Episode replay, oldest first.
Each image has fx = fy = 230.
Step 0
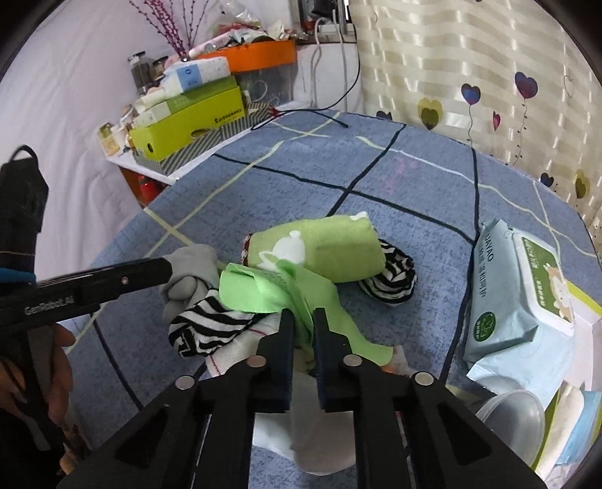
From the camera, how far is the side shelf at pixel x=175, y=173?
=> 15.1 inches
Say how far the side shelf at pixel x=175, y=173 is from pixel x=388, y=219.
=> 15.3 inches
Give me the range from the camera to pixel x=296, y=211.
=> 10.1 inches
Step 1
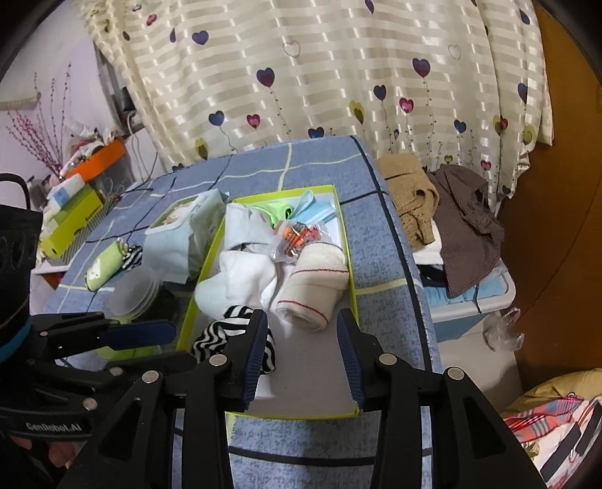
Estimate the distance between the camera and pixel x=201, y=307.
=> 7.7 inches
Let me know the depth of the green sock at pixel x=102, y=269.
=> 11.7 inches
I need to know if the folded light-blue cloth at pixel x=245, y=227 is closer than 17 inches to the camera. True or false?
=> true
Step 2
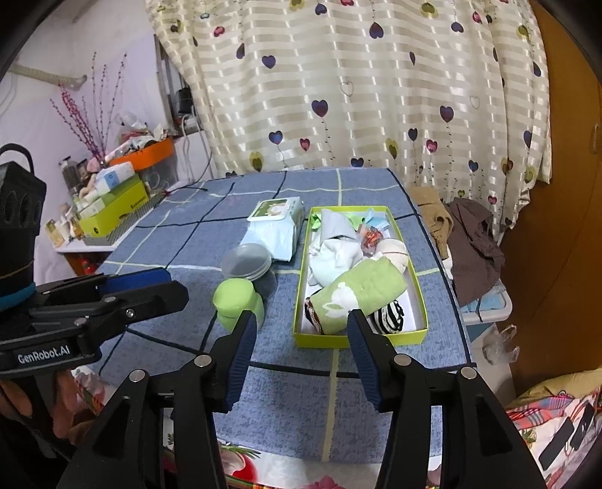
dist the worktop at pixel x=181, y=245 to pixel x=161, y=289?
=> 15.7 inches
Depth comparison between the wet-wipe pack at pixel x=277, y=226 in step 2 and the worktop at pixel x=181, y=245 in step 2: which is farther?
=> the worktop
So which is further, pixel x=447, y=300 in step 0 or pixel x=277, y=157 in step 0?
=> pixel x=277, y=157 in step 0
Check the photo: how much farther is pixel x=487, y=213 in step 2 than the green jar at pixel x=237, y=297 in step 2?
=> 18.1 inches
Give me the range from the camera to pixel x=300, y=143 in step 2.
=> 28.7 inches
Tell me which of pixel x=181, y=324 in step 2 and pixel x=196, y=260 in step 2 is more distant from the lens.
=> pixel x=196, y=260 in step 2
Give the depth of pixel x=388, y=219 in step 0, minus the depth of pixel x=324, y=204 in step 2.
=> -11.2 inches
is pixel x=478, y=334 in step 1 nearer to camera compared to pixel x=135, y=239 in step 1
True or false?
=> false
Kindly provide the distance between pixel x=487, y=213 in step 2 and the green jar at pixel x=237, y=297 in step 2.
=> 38.7 inches
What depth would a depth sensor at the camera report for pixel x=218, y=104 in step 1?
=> 20.5 inches
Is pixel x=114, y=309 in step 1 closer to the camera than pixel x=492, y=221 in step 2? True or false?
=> true
